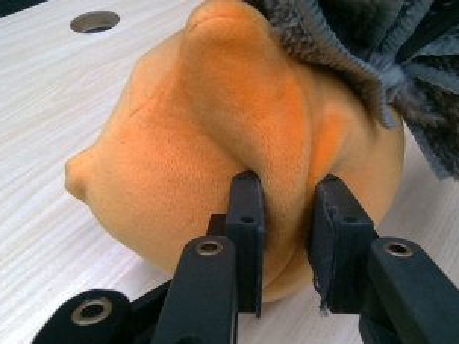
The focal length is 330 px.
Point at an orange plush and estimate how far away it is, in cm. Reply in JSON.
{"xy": [231, 109], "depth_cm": 9.2}
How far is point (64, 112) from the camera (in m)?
0.253
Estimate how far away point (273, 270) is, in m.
0.100
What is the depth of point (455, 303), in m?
0.055
